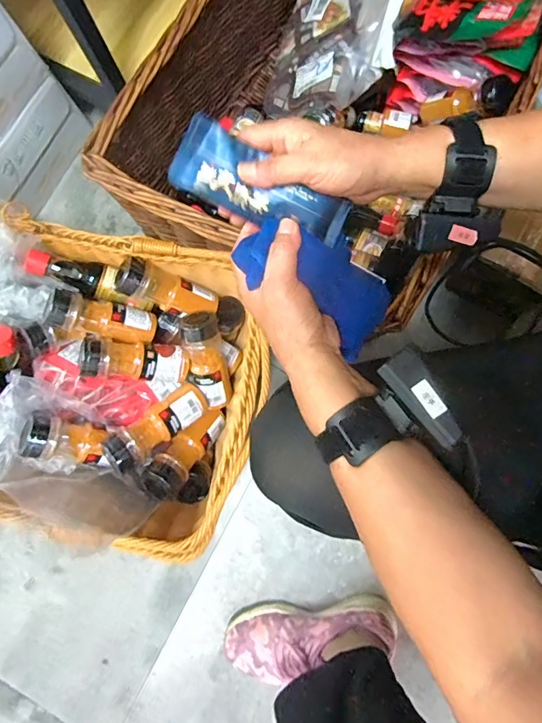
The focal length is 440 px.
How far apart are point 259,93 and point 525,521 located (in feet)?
2.582

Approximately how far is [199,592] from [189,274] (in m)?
0.494

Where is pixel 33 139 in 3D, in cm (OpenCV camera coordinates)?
(-38.7, -36.3, 69.1)

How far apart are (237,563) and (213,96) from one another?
766 mm

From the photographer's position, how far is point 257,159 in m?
0.328

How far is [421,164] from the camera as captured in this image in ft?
1.015

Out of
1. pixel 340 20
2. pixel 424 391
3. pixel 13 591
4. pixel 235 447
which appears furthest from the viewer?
pixel 13 591

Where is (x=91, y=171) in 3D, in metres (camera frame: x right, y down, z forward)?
(-0.221, -0.236, 0.527)

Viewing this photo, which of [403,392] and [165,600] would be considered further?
[165,600]

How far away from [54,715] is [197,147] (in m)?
0.851

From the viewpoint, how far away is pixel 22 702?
74.8cm

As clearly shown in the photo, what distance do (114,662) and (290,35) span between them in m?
1.071

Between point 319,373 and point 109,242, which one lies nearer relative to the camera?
point 319,373

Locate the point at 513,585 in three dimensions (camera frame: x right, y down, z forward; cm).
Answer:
(13.6, 12.3, 26.0)

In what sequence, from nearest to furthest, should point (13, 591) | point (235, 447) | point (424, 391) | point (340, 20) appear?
point (424, 391)
point (235, 447)
point (340, 20)
point (13, 591)

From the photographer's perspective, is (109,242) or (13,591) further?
(13,591)

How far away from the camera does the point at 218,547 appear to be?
749 millimetres

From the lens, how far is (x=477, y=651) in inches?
9.61

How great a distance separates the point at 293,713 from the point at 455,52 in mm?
848

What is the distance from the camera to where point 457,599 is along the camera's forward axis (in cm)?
25.5

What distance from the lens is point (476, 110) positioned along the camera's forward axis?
1.850 feet

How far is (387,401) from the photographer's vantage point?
31.8cm

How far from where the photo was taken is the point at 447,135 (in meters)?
0.306
